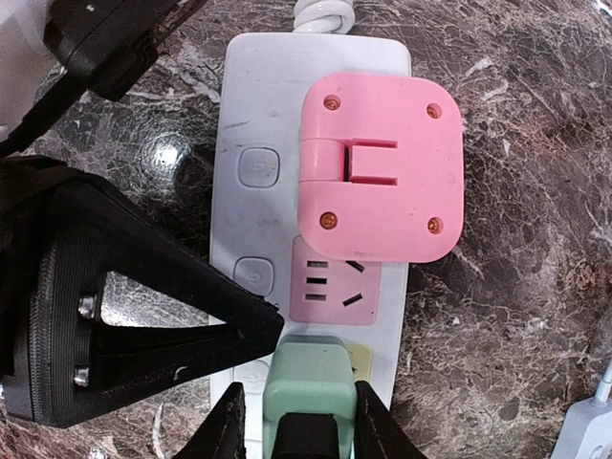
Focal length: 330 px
In this image, the depth of pixel (397, 98) is roughly 102mm.
Pixel (122, 68) and pixel (401, 385) sit about 176mm from each other.
The depth of pixel (448, 193) is 101mm.
Pixel (99, 273) has a depth from the camera of 63mm.
The distance from the camera to pixel (321, 27) is 124mm.
The range from the camera to pixel (401, 385) is 151mm.
Pixel (122, 68) and pixel (234, 112) differ in depth, and the closer of them is pixel (122, 68).
From pixel (321, 27) to pixel (448, 193) it is 89mm.
